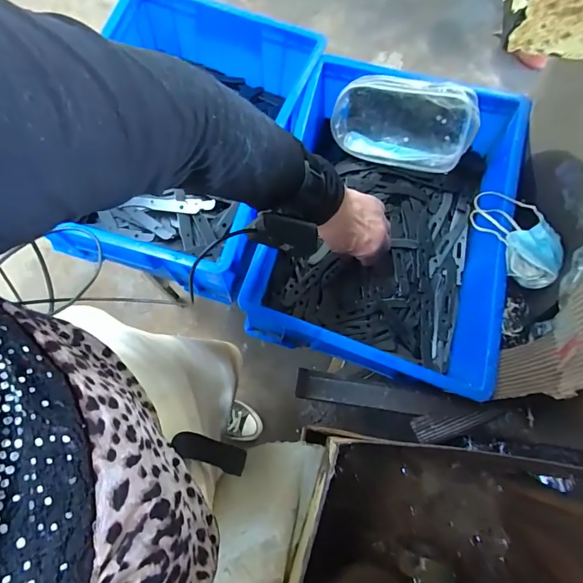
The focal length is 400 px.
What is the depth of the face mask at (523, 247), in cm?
48.0
